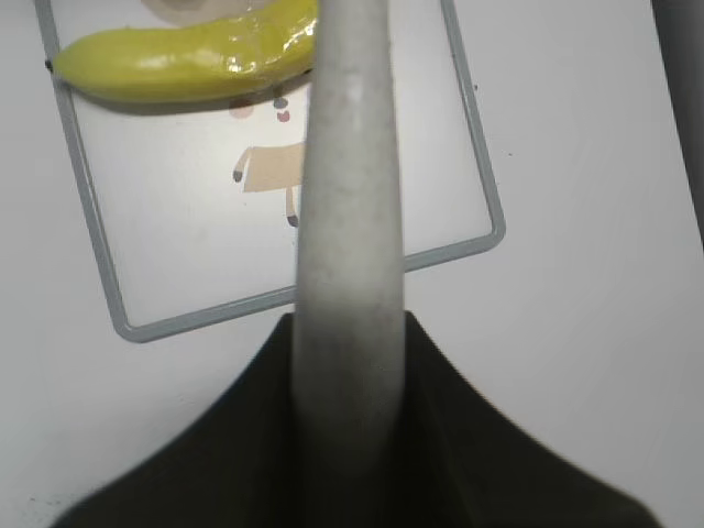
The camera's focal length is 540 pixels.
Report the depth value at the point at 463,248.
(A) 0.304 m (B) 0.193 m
A
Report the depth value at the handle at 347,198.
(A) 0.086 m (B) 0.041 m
A
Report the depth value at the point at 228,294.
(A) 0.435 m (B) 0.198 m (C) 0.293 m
C
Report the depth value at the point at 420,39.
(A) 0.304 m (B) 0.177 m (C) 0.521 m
A
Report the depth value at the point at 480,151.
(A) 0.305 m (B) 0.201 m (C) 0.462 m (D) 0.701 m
A
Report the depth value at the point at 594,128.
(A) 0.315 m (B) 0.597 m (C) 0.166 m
A
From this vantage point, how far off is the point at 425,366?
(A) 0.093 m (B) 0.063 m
A
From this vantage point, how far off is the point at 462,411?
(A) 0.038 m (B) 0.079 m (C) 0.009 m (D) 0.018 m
B
